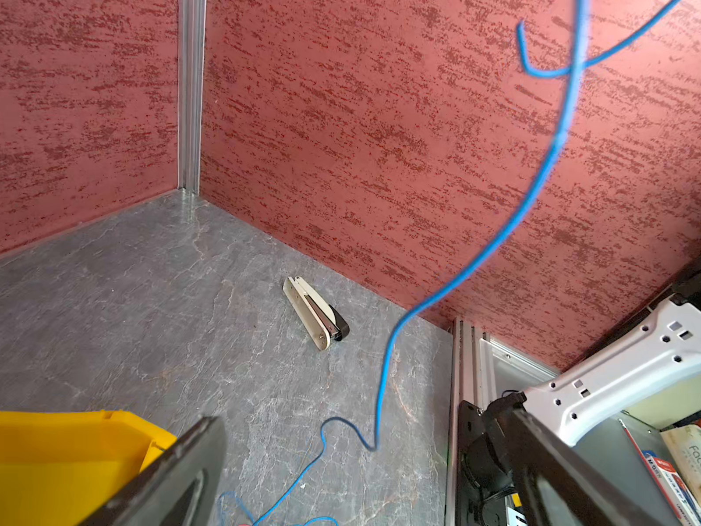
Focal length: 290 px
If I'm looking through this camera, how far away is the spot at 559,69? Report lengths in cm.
That's 44.0 centimetres.
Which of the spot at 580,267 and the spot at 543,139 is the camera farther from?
That's the spot at 580,267.
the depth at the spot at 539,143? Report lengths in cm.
About 49.2 centimetres from the camera.
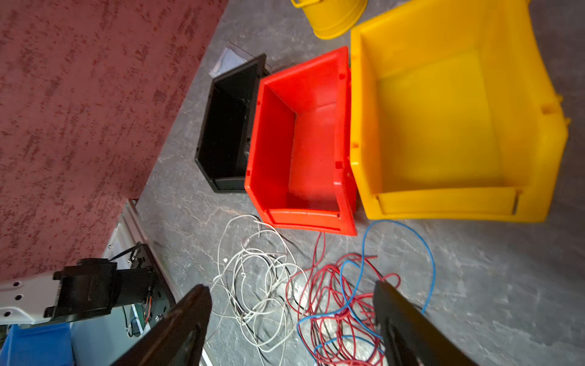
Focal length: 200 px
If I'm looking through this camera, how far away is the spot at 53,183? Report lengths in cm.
That's 50.8 centimetres.
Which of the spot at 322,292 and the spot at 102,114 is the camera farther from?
That's the spot at 102,114.
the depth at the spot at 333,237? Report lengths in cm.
About 25.3 centimetres from the camera.
